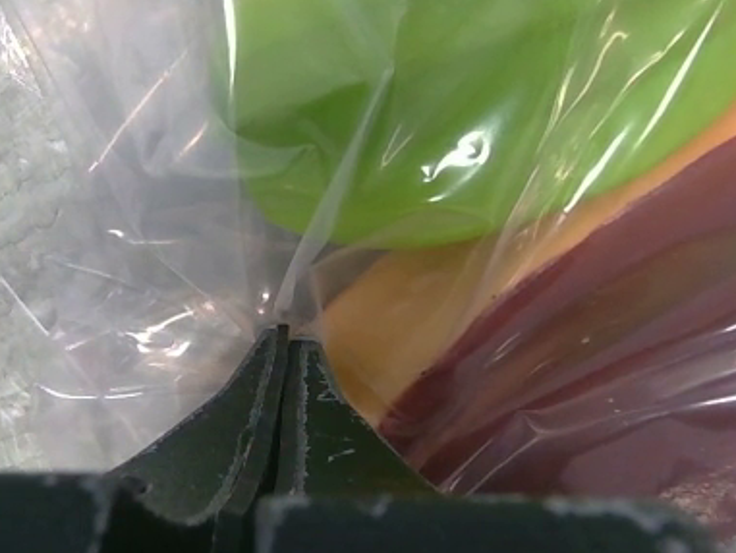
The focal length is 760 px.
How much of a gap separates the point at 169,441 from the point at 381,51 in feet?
0.299

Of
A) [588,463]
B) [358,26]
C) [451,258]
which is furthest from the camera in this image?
[588,463]

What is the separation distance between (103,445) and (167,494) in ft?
0.407

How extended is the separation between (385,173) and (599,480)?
0.104 metres

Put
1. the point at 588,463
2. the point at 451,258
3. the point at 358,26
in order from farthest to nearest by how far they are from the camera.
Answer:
the point at 588,463, the point at 451,258, the point at 358,26

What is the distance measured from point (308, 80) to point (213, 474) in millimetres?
93

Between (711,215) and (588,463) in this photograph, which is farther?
(588,463)

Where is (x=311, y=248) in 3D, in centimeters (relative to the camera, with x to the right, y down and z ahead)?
(-1.2, -0.6, 16.7)

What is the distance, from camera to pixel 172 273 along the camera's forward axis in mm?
170

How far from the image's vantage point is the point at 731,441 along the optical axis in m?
0.203

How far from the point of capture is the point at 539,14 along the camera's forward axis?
0.492 feet

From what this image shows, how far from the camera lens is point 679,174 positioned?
16.8 centimetres

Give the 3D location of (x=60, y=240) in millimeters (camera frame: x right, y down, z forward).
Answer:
(-68, -8, 164)

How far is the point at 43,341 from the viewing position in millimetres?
173

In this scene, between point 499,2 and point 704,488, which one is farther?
point 704,488

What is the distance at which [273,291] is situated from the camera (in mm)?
172

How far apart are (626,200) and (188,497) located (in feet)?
0.421

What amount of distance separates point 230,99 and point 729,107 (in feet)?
0.345

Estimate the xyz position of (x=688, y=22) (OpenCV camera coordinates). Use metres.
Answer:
(0.064, -0.051, 0.153)

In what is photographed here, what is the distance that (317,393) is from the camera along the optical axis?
0.109 m

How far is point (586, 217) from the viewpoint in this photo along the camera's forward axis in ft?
0.553

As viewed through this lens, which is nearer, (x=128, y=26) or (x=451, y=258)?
(x=128, y=26)

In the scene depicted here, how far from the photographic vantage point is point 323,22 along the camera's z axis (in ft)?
0.482
